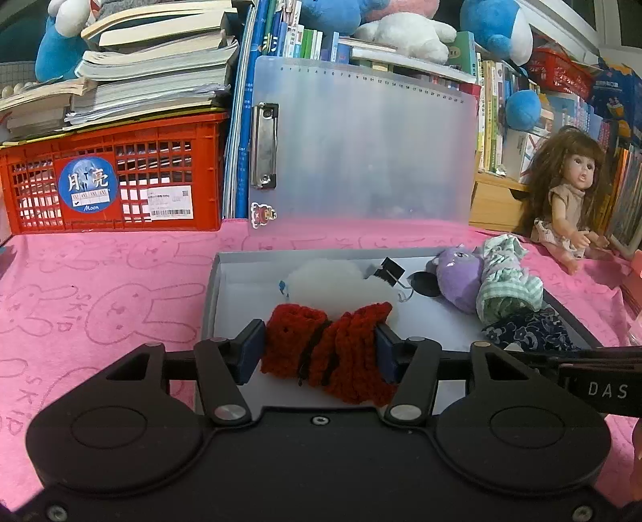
From the viewpoint of this photo, pixel (170, 324) is 20.3 centimetres away.
Relative to the camera, the grey tray near (213, 289) sits at a depth of 19.9 centimetres.
The depth of pixel (68, 288) is 21.4 centimetres.
Between pixel (394, 361) and pixel (291, 11), the more distant from the lens is pixel (291, 11).
distance from pixel (181, 109) to the grey tray near (213, 289) is roughly 21.0 centimetres
